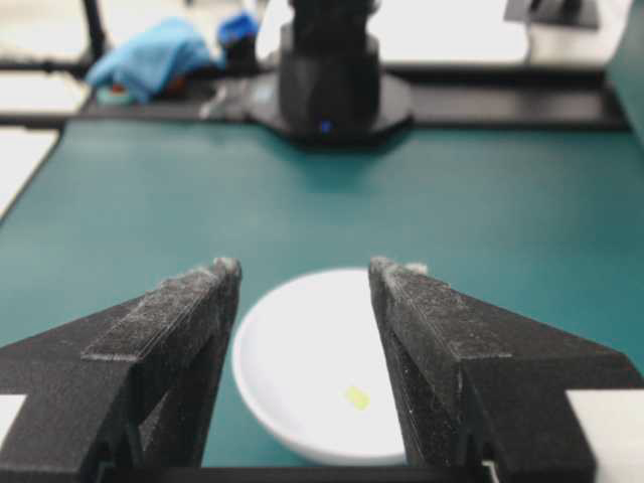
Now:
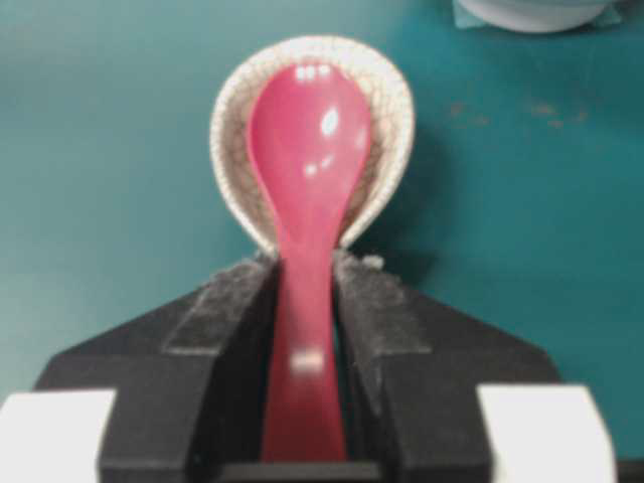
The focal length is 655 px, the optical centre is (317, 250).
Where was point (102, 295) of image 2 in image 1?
out of view
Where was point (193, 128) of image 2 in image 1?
out of view
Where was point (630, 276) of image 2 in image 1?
out of view
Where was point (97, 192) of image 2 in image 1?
out of view
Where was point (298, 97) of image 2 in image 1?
out of view
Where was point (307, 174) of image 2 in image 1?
out of view
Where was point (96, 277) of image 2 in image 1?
out of view
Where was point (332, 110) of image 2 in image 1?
out of view
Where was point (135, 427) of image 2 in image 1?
on the gripper
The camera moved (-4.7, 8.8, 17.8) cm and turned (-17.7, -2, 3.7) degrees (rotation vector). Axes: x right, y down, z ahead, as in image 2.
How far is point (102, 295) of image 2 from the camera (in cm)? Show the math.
Same point in image 1: out of view, so can't triangulate
Depth by eye ≈ 20.1 cm
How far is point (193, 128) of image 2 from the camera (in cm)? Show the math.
Same point in image 1: out of view, so can't triangulate
Depth by eye ≈ 24.0 cm
